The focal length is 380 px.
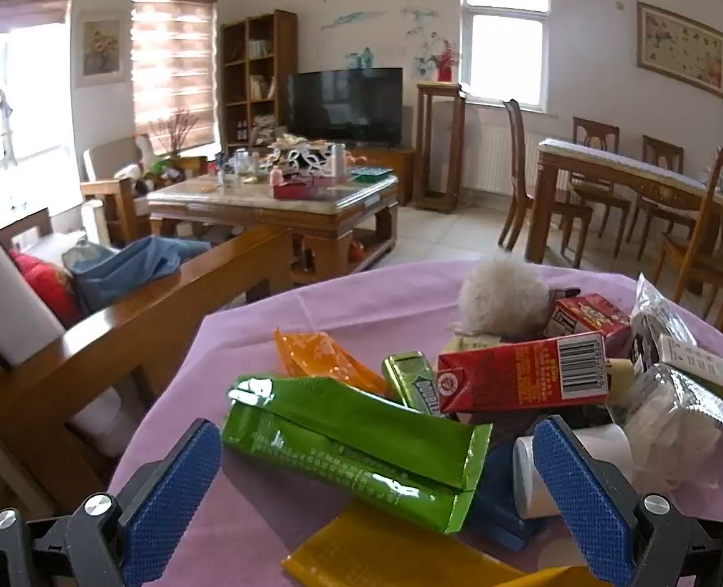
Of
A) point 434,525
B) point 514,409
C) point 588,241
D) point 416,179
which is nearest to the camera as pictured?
point 434,525

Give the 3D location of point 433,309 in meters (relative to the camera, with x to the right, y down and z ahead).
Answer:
(0.066, 0.015, 0.352)

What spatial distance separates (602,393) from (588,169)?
1.895 m

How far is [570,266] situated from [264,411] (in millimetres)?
2448

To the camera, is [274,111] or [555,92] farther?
[274,111]

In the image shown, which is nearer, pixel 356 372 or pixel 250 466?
pixel 250 466

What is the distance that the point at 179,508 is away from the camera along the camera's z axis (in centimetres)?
7.8

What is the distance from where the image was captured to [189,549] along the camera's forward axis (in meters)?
0.143

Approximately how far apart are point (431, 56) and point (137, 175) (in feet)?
9.060

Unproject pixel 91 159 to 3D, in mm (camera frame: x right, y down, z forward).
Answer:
(-2392, -1236, 2648)

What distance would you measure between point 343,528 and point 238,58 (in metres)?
4.613

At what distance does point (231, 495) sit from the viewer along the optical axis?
0.172m

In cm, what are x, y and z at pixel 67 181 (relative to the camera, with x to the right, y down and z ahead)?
(-258.7, -103.5, 255.0)

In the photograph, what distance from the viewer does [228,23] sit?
340.1cm

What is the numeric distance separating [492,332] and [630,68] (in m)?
3.549

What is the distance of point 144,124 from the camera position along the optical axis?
310.4cm

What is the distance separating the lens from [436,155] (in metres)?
3.229

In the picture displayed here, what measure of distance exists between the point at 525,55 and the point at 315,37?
2.132m

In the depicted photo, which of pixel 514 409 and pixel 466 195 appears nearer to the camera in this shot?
pixel 514 409

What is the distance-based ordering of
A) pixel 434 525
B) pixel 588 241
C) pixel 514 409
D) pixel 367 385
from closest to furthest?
pixel 434 525 < pixel 514 409 < pixel 367 385 < pixel 588 241

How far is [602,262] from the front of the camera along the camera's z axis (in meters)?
2.291

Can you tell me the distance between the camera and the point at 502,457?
166 millimetres

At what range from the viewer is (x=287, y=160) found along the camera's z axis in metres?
2.248
